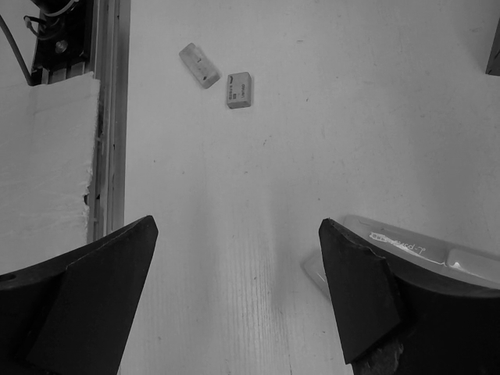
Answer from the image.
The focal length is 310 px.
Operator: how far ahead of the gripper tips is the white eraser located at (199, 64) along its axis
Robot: Close to 22.9 cm.
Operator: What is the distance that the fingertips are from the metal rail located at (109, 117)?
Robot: I'd put it at 28.8 cm.
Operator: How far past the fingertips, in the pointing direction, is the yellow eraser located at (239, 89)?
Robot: Around 18.3 cm forward.
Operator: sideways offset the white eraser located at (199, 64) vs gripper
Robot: About 4.9 cm to the left.
